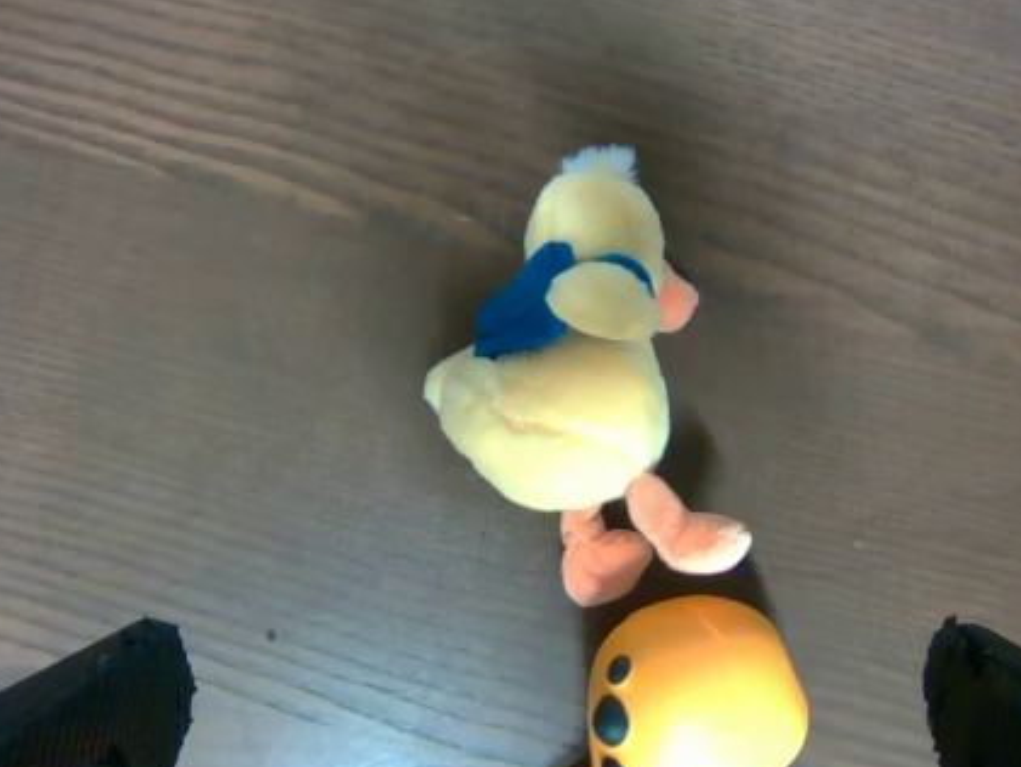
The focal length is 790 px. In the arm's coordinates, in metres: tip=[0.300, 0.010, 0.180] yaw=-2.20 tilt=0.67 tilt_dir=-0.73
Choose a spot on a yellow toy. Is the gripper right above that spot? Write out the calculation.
Yellow toy: at (697, 724)
Going straight down, the gripper lands at: (501, 595)
Gap right in the picture ≈ 0.054 m
Gap up in the picture ≈ -0.033 m
Picture right, in the arm's axes = (cos(yaw), sin(yaw)) = (cos(-2.20), sin(-2.20)) = (-0.589, -0.808)
Picture up, in the arm's axes = (-sin(yaw), cos(yaw)) = (0.808, -0.589)
Move = gap right × picture right + gap up × picture up = 0.054 × (-0.589, -0.808) + (-0.033) × (0.808, -0.589) = (-0.058, -0.024) m
New position = tip + move = (0.300, 0.010) + (-0.058, -0.024) = (0.242, -0.014) m
Distance to move = √((-0.058)² + (-0.024)²) = 0.063 m
Lined up (within 0.02 m)? 0.063 ≥ 0.02, so no
